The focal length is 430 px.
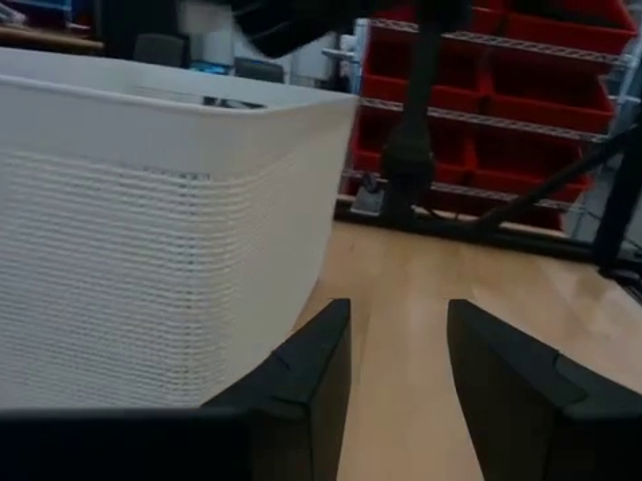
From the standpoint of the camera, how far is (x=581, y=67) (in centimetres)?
181.3

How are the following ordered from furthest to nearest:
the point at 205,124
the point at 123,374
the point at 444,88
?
the point at 444,88 → the point at 123,374 → the point at 205,124

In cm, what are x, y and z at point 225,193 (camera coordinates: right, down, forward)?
(-4.1, -2.1, 19.4)

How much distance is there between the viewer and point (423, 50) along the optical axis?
0.651 meters

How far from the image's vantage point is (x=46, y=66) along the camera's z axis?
43.8 cm

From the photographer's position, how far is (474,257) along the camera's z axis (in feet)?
2.245

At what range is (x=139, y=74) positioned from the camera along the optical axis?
18.16 inches

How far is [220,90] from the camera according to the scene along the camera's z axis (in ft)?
1.514

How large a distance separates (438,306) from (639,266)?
17.78 inches

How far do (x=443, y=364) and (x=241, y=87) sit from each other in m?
0.346

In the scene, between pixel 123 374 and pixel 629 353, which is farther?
pixel 629 353

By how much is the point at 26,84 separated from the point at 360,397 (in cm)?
29.5

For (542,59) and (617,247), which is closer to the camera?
(617,247)

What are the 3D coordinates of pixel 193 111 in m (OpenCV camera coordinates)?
(-0.049, -0.050, 0.175)

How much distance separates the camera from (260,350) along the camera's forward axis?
0.324m

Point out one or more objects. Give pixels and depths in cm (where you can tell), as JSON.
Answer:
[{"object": "pale wooden table", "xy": [519, 321]}, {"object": "white perforated plastic bin", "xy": [107, 229], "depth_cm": 20.6}]

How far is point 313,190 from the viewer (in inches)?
14.08

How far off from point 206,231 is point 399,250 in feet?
1.663
